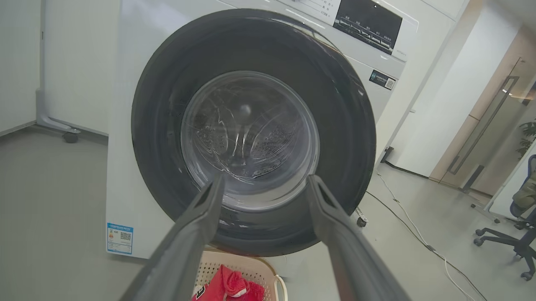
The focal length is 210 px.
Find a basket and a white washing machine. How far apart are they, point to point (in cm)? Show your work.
Basket: pixel (257, 272), depth ≈ 57.6 cm
White washing machine: pixel (248, 75), depth ≈ 39.3 cm
Difference across the image ≈ 47.9 cm
Depth difference = 57.6 - 39.3 = 18.3 cm
Distance = √(difference across the image² + depth difference²) = √(47.9² + 18.3²) = 51.3 cm
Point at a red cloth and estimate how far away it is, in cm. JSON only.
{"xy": [228, 285], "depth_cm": 46.1}
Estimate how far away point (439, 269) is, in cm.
112.7
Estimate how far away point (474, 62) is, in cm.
255.3
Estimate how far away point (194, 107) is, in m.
0.438
